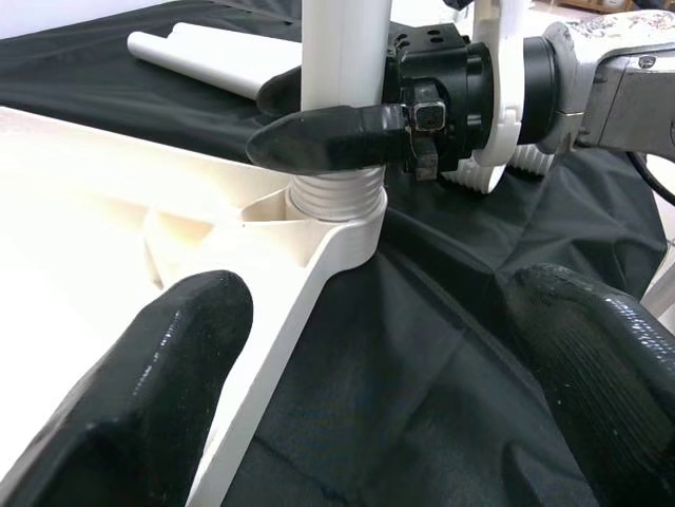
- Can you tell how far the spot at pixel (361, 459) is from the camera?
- About 17 centimeters from the camera.
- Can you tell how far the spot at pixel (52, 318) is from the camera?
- About 20 centimeters from the camera.
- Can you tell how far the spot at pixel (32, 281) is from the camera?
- About 22 centimeters from the camera.
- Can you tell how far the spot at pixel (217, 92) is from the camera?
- About 42 centimeters from the camera.
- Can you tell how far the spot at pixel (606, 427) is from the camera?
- About 7 centimeters from the camera.
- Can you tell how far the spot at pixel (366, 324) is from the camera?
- About 22 centimeters from the camera.
